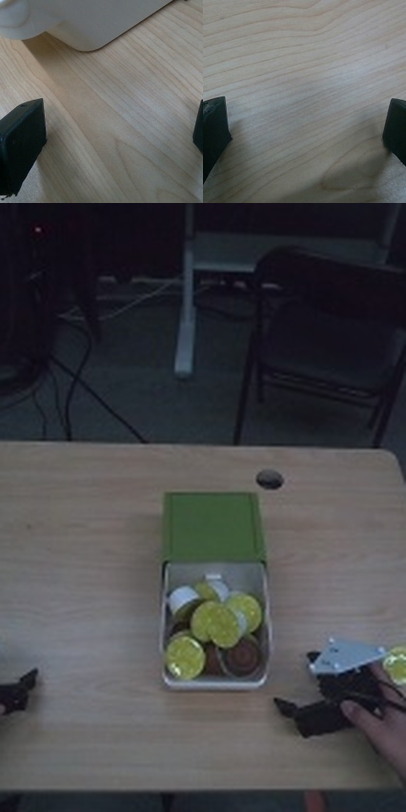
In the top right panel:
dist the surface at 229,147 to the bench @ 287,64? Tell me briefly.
Estimated: 2.5 inches.
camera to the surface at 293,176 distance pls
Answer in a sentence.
It's 3.6 inches away.
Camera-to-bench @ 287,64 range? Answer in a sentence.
The depth is 4.8 inches.
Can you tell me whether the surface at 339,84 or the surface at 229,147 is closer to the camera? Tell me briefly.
The surface at 229,147, it seems.
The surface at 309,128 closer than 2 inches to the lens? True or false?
false
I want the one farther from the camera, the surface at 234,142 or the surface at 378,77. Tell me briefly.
The surface at 378,77, I'd say.
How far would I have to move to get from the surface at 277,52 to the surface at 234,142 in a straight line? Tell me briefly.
Somewhere around 2.6 inches.
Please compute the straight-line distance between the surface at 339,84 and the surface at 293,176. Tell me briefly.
About 2.4 inches, straight-line.
